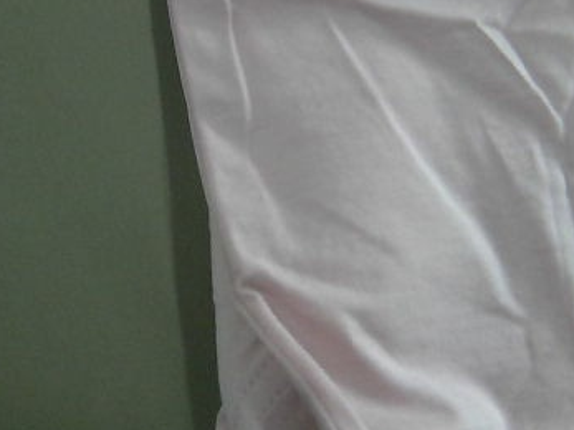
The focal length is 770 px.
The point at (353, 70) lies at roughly 8.4 inches from the camera.
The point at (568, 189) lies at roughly 8.6 inches from the camera.
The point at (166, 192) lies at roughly 7.9 inches from the camera.
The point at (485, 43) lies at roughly 8.5 inches from the camera.
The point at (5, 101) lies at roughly 7.8 inches from the camera.
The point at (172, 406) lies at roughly 7.6 inches from the camera.
